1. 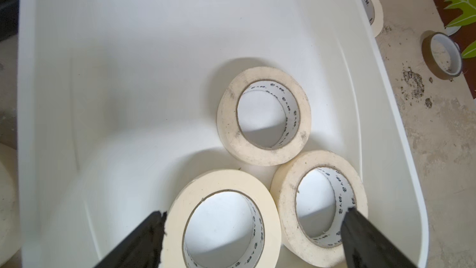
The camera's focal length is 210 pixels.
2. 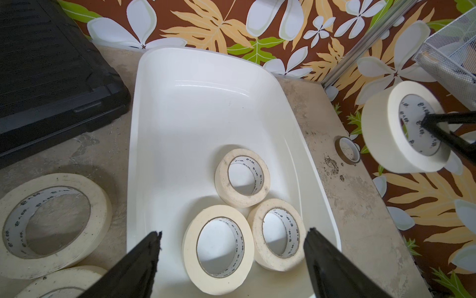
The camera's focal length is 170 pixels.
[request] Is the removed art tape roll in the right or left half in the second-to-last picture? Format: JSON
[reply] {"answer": "right"}
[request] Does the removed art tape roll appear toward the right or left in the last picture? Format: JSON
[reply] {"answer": "right"}
